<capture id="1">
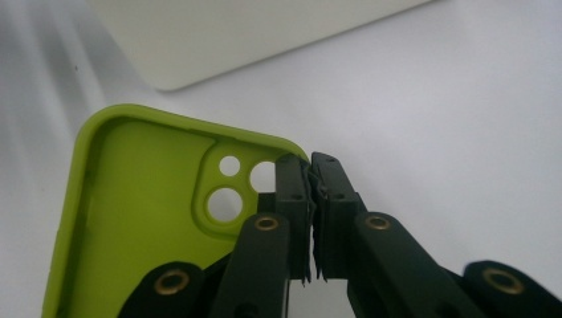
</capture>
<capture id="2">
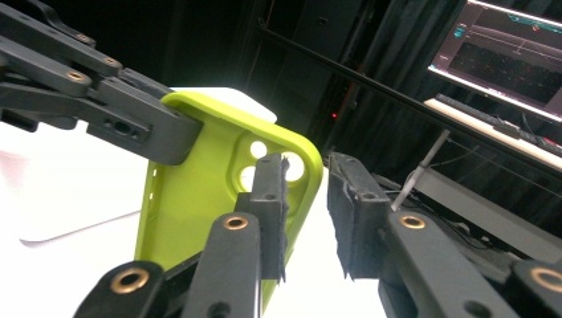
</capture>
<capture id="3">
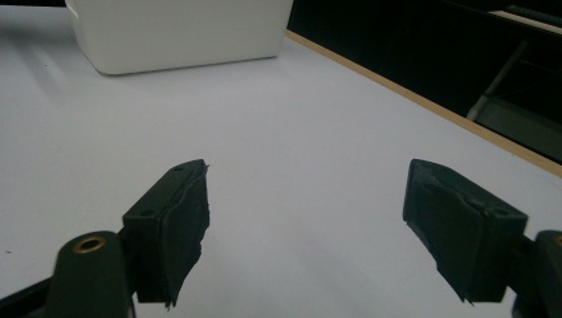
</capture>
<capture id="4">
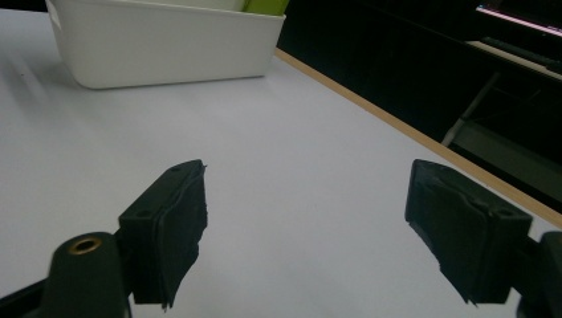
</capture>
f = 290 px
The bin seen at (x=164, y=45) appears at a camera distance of 12.8 inches.
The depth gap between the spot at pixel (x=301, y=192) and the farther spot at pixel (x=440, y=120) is 56.5 inches.
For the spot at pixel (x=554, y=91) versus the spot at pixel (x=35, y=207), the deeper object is the spot at pixel (x=554, y=91).
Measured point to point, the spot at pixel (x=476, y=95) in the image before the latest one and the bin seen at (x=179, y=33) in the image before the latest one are 71.7 inches apart.
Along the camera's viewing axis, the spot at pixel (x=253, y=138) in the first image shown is 3.3 inches out.
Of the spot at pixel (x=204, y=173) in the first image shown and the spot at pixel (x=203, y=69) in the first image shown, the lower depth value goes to the spot at pixel (x=204, y=173) in the first image shown.
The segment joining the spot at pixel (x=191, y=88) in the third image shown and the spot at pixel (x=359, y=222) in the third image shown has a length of 9.4 inches.
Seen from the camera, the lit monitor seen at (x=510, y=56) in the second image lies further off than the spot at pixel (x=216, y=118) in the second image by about 46.1 inches.
